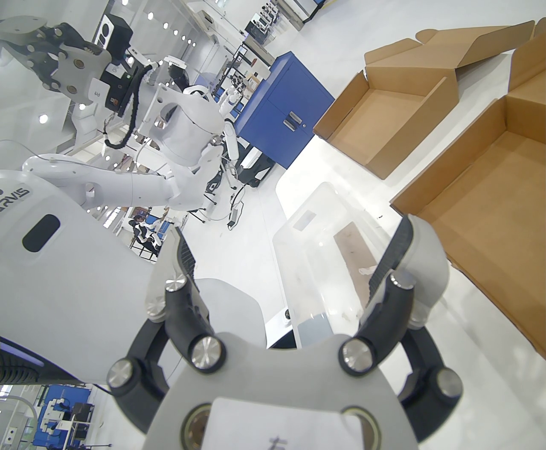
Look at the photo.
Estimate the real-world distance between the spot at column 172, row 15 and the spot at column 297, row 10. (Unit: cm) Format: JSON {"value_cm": 337}
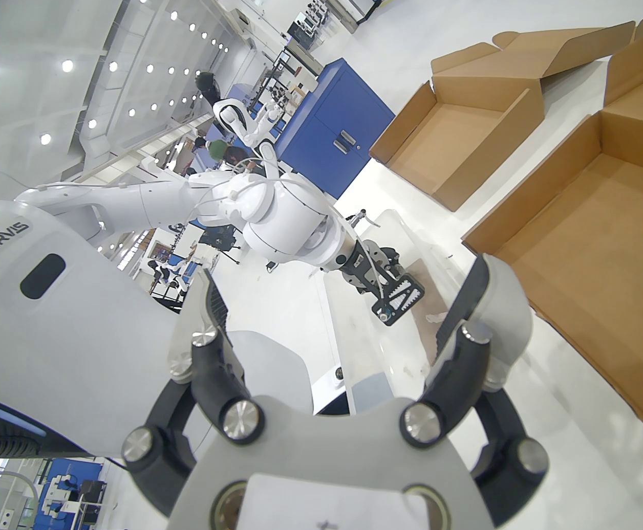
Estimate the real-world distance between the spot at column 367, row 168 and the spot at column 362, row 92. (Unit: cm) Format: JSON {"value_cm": 85}
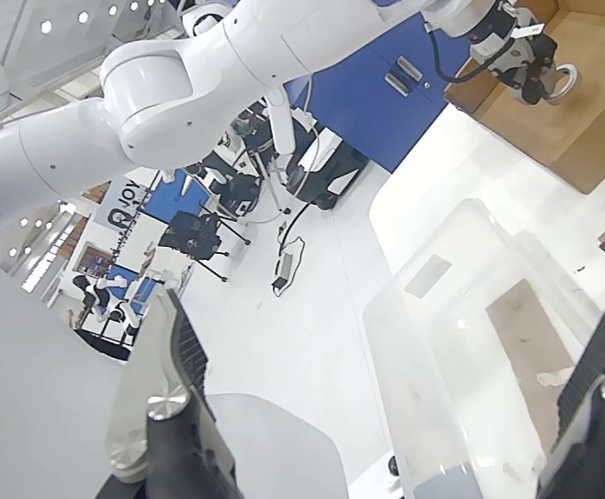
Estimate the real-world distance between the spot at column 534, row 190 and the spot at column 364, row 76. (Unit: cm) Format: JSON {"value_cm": 97}
